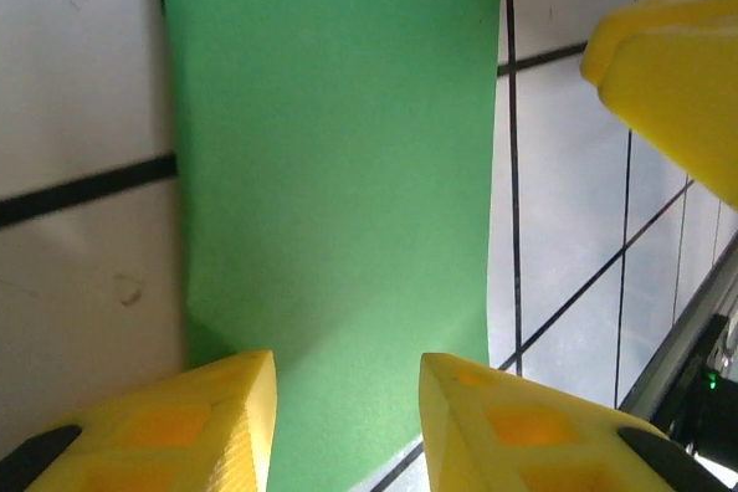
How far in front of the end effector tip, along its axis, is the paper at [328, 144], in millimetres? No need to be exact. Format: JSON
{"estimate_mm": 27}

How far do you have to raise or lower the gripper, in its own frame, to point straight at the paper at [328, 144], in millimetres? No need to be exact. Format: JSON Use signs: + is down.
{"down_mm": -37}

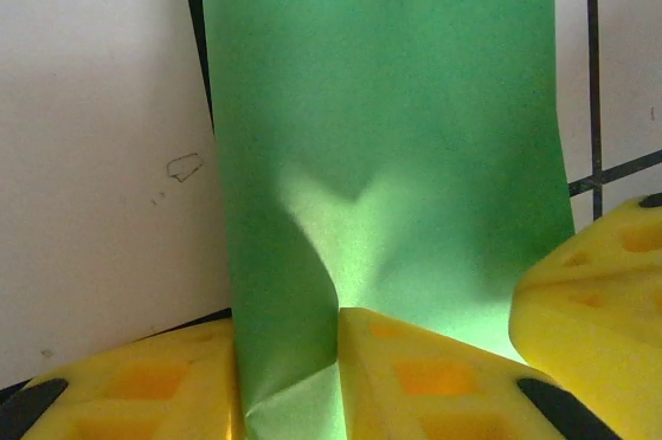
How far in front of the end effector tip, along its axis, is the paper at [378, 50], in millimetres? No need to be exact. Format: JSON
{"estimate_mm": 21}

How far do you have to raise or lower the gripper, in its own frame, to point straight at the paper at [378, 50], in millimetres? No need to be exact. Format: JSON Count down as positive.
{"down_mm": -51}

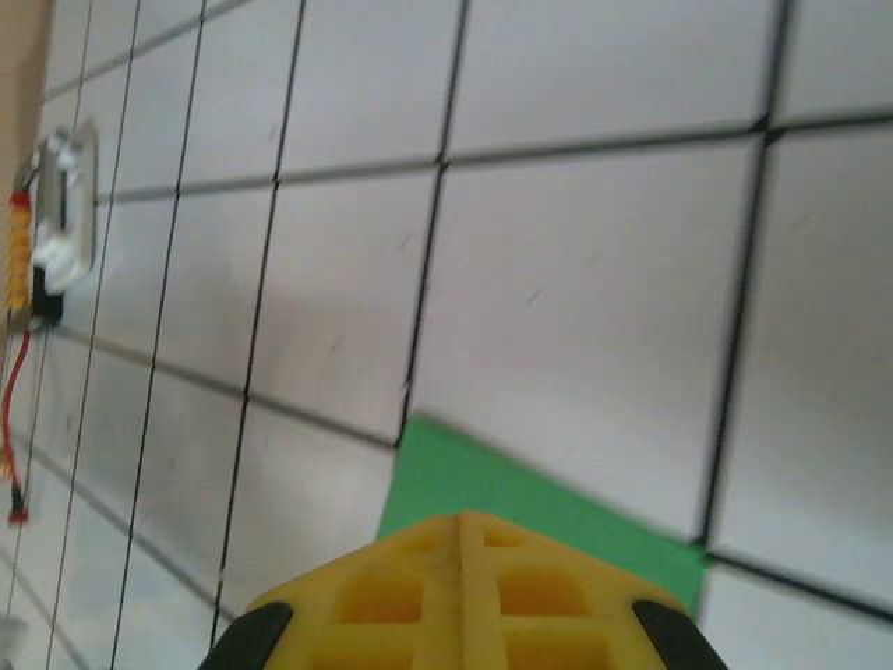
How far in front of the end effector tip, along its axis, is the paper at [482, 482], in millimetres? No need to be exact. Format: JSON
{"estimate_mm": 64}

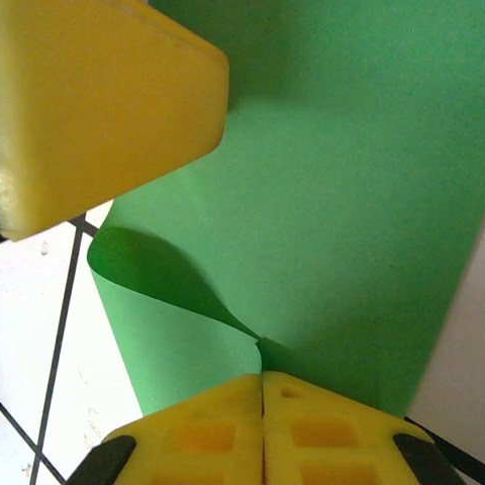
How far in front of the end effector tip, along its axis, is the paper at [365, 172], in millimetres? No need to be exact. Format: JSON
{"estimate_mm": 11}

